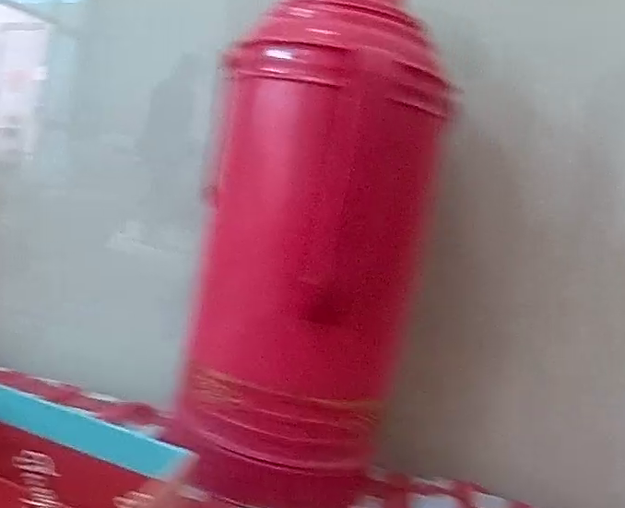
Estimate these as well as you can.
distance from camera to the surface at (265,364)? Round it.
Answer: 41 centimetres
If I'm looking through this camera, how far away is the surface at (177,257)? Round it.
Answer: 58 centimetres
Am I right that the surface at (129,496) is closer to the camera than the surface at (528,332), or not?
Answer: yes
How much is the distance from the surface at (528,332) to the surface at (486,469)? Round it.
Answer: 12 centimetres
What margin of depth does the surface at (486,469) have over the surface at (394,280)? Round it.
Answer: 13 centimetres
